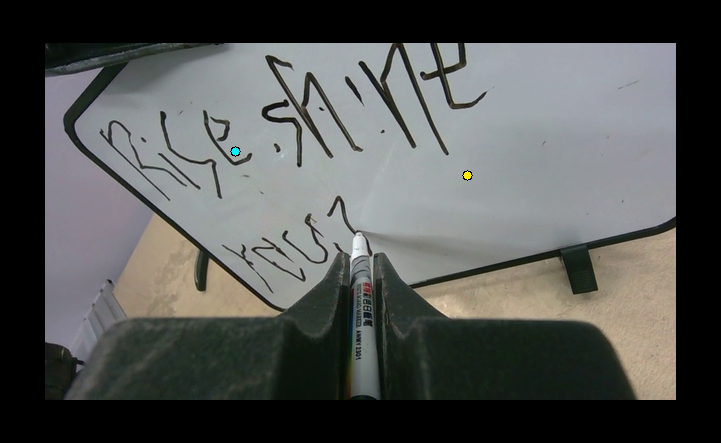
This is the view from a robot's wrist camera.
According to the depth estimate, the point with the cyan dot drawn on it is eighteen centimetres from the camera.
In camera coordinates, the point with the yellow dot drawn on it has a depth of sixteen centimetres.
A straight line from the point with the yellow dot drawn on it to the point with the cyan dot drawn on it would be twelve centimetres long.
